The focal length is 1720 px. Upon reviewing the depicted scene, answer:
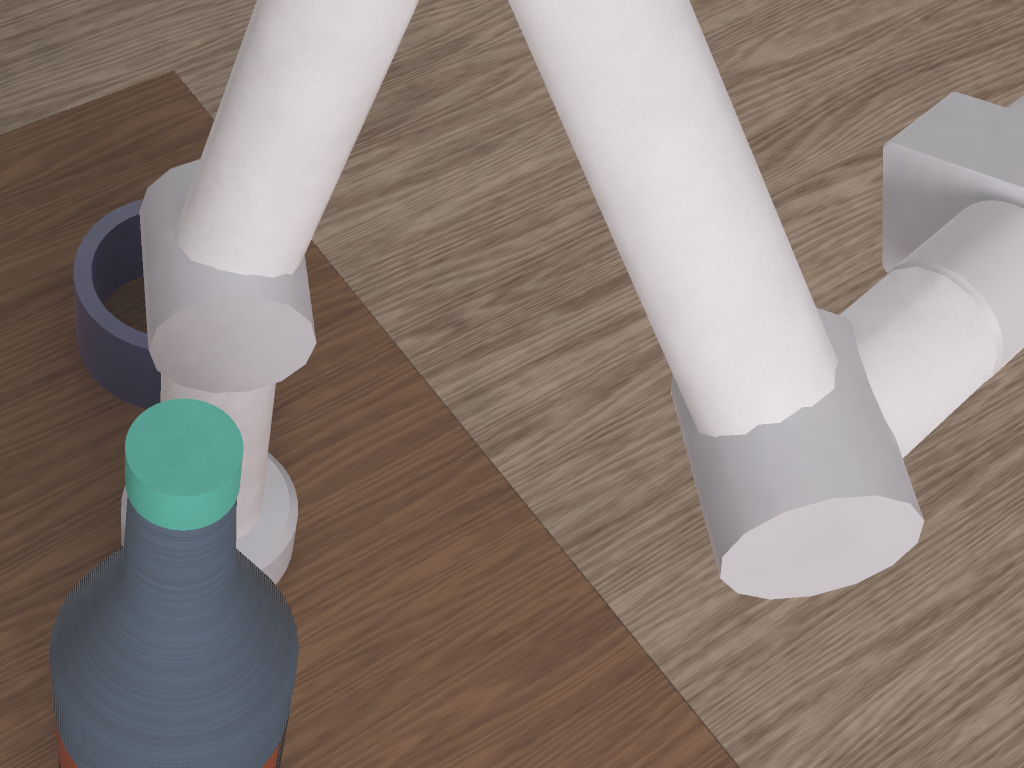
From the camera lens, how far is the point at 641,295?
0.471m

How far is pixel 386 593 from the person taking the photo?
0.768 m

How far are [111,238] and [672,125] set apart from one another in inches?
16.74

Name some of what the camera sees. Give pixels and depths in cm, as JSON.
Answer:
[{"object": "bottle", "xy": [175, 617], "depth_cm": 48.5}]

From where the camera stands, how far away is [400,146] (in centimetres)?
203.2

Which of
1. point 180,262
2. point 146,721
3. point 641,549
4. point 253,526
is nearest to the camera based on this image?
point 146,721

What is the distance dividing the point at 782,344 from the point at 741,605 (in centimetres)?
132.4

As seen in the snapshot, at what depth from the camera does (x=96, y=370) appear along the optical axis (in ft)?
2.618

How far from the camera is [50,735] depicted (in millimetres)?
704

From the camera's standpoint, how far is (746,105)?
7.141 feet

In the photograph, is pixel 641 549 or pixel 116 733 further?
pixel 641 549

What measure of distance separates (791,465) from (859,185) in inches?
68.18

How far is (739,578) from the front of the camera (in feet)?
1.572

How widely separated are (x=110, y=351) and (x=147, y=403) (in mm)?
34

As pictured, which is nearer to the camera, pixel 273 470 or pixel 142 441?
pixel 142 441

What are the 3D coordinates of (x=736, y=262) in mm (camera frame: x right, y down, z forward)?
(59, -32, 454)

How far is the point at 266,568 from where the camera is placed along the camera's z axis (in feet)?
2.404

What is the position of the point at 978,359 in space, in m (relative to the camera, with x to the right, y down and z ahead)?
(0.137, -0.007, 0.504)
